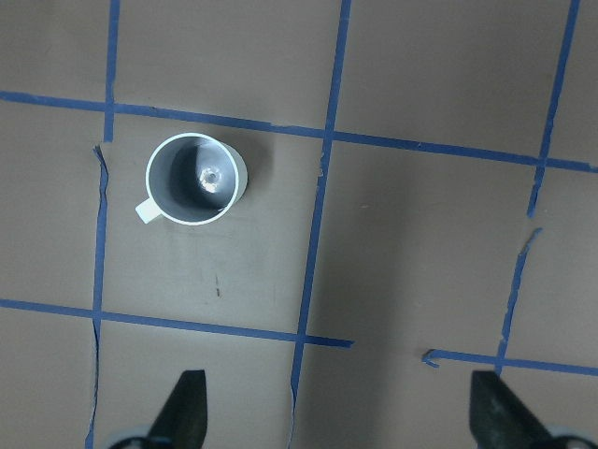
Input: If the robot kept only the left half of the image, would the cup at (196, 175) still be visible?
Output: Yes.
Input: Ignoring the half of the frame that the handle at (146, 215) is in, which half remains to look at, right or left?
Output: Right.
